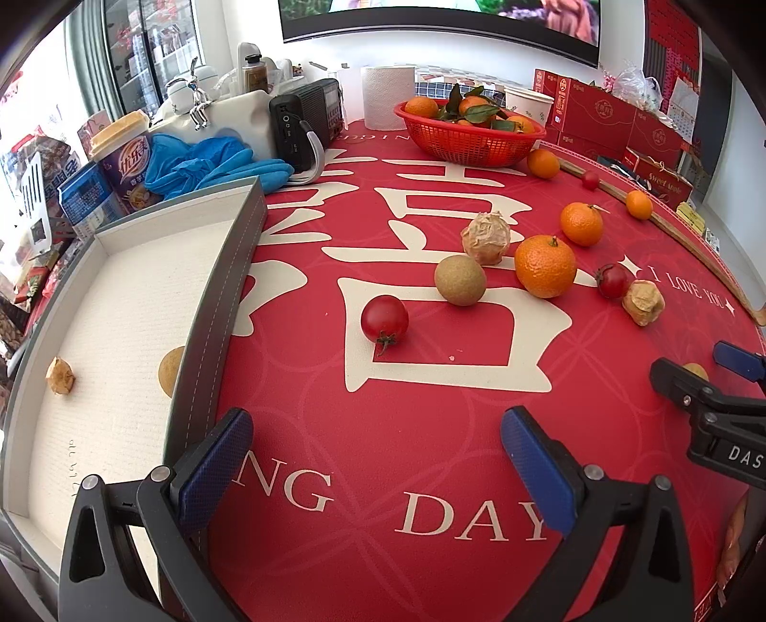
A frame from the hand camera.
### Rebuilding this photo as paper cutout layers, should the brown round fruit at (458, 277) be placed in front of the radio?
yes

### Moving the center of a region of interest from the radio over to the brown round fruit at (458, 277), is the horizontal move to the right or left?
right

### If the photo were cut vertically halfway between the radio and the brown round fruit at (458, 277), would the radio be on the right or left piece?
left

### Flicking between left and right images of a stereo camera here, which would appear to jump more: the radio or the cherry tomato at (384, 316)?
the cherry tomato

